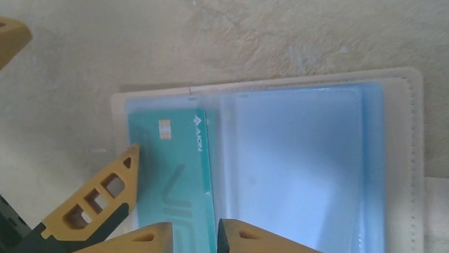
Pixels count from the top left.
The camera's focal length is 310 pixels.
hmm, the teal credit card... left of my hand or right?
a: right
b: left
b
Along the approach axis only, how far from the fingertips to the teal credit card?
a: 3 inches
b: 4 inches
a
